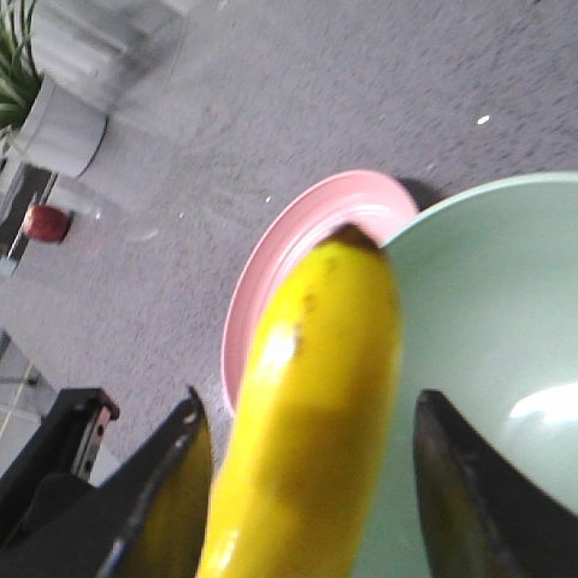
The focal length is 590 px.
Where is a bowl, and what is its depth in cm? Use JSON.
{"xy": [541, 279], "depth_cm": 22.9}
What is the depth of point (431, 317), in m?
0.26
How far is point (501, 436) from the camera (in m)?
0.26
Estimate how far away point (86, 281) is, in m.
0.87
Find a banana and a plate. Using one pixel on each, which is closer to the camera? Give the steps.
Banana: pixel (294, 484), depth ≈ 10.7 cm
Plate: pixel (370, 199), depth ≈ 40.0 cm
Depths: 10.7 < 40.0
Answer: banana
